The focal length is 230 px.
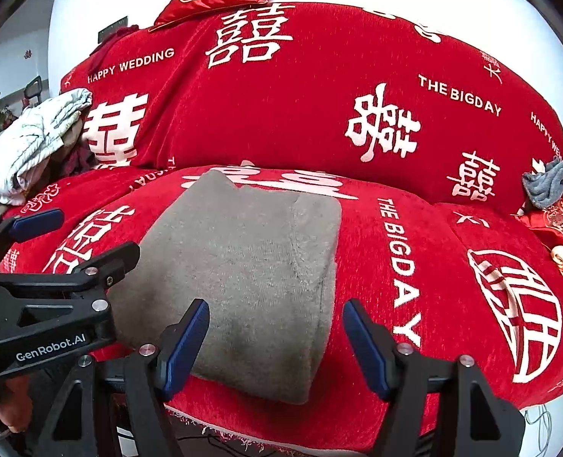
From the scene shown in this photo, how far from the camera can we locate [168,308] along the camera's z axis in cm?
15.5

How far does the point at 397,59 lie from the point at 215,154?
0.575 meters

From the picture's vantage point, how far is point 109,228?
0.313 metres

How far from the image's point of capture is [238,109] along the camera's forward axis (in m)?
0.536

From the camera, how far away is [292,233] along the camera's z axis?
9.01 inches

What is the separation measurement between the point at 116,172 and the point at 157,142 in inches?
6.40

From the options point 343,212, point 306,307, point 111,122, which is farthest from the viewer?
point 111,122

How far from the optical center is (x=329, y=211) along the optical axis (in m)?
0.262

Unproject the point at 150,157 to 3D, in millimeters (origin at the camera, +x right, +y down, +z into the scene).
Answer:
(-415, -234, 638)

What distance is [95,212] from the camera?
39.4 centimetres

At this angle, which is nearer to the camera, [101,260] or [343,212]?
[101,260]

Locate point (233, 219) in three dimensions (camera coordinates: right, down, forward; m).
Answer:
(-0.052, -0.010, 0.253)

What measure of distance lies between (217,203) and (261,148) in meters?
0.345

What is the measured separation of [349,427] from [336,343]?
79 millimetres

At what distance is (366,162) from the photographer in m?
0.537

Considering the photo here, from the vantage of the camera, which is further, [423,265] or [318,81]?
[318,81]

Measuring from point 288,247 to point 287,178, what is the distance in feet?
1.105

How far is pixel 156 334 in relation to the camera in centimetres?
14.0

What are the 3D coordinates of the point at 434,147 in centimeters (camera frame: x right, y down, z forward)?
(40.4, -21.9, 49.3)

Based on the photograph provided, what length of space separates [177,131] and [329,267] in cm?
61.7

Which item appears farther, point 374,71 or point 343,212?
point 374,71

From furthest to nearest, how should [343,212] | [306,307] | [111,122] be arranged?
[111,122] > [343,212] > [306,307]

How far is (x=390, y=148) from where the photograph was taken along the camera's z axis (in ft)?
1.656
